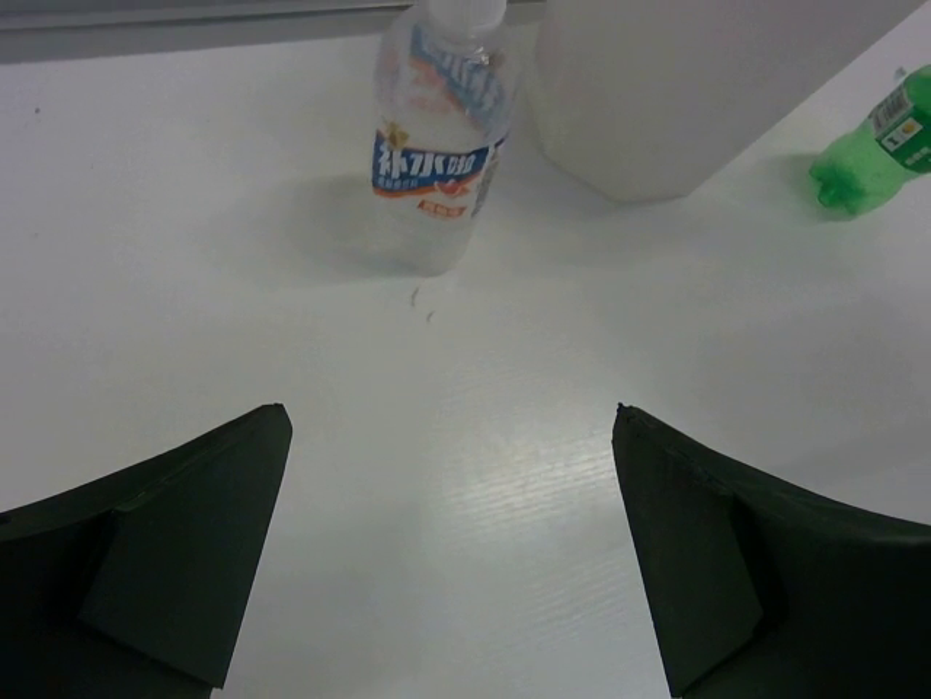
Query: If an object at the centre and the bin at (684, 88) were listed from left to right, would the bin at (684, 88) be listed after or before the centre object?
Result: after
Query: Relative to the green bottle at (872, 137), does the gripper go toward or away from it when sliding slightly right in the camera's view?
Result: toward
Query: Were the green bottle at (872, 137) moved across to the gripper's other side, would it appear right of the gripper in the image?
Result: no
